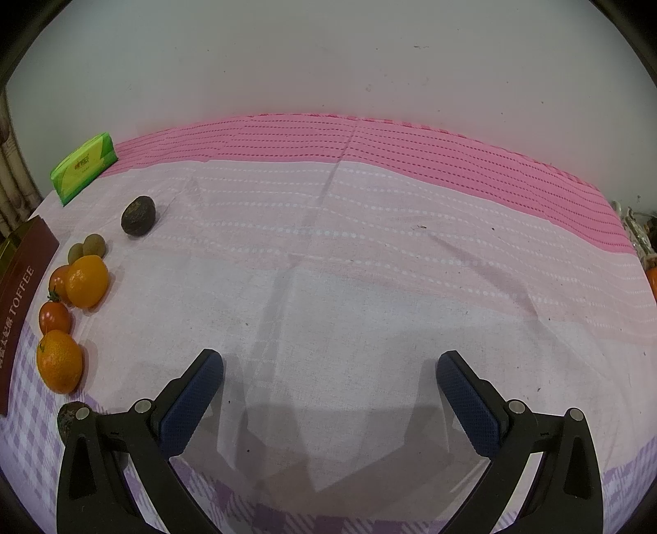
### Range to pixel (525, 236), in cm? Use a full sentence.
Along the camera's viewing axis, pixel (525, 236) is 16.8 centimetres out.

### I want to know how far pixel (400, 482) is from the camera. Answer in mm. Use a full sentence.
The distance from the camera to pixel (400, 482) is 77 millimetres.

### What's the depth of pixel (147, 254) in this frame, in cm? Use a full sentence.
In this image, the depth of pixel (147, 254) is roughly 15.3 centimetres.

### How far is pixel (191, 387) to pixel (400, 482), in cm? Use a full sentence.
From pixel (191, 387) to pixel (400, 482) it is 9.2 centimetres.

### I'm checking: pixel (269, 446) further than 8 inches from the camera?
no

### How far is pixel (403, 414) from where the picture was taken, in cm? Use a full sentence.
Measured from the camera, pixel (403, 414) is 9.6 centimetres away.

